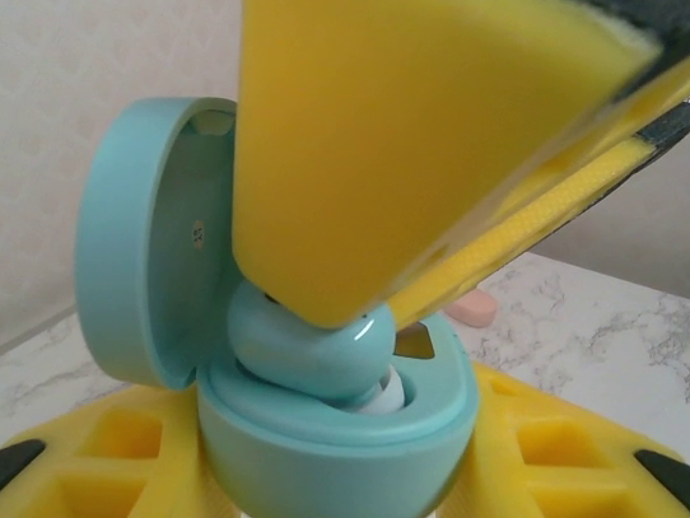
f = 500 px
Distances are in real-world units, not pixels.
The distance separating pixel (509,4) and pixel (540,458) is roughly 2.5 in.
The camera sees pixel (51,218) at a depth of 21.6 in.
The image puts pixel (509,4) at a depth of 1.3 in.
Along the depth axis, pixel (656,266) lies beyond pixel (22,125) by 6.9 in.
Looking through the camera, pixel (215,59) is about 26.6 in away.
A string stretched from pixel (22,125) to pixel (51,218) would measure 4.3 in.
Pixel (215,59) lies at a distance from pixel (276,33) of about 27.8 in.
